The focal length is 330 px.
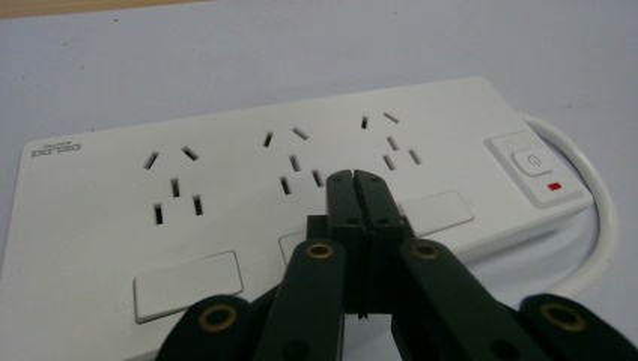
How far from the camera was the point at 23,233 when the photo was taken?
9.9cm

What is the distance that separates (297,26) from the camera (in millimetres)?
228

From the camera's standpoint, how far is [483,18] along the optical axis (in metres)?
0.275

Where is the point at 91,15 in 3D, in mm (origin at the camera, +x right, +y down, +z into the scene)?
(-142, -103, 203)

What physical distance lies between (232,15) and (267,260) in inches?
7.45

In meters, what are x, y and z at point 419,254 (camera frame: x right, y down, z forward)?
(0.022, 0.016, 0.071)

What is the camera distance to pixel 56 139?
119 millimetres

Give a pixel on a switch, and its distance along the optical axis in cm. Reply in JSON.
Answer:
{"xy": [533, 163], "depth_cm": 14.2}

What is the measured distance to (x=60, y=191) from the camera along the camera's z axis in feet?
0.354

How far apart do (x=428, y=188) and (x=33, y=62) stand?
0.695 ft

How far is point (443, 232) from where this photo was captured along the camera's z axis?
119 mm

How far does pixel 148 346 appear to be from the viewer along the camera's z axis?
0.285 feet

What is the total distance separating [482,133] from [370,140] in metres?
0.056

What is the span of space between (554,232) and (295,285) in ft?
0.491

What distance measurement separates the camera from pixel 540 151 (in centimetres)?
14.7

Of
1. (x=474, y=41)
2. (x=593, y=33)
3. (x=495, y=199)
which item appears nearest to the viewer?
(x=495, y=199)

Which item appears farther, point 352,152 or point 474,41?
point 474,41

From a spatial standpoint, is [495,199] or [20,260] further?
[495,199]
